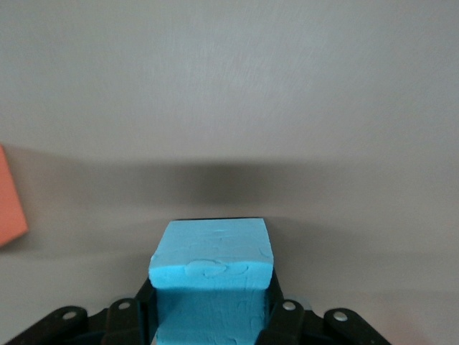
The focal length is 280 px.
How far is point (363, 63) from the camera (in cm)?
16.9
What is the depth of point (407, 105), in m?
0.17
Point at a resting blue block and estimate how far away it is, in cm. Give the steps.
Position in the image: (211, 265)
Edges: (151, 281), (269, 281)
Size in pixels = 269 − 151 = 118 px
True size ≈ 5.5 cm
Depth = focal length × true size ÷ size in pixels = 280 × 5.5 ÷ 118 = 13.1 cm
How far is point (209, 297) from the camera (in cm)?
13.1
